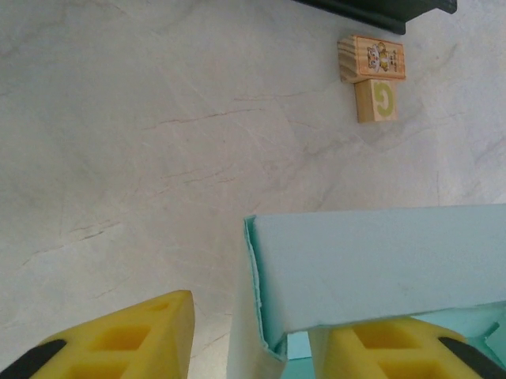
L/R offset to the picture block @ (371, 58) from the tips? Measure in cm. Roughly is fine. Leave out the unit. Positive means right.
+9
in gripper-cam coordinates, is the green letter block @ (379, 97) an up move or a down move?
up
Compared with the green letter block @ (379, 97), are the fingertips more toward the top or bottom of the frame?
bottom
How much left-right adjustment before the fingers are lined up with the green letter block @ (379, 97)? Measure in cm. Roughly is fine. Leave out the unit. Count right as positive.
+9
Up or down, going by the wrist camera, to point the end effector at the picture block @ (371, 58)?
up
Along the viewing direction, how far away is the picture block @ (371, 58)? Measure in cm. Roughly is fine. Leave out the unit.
22
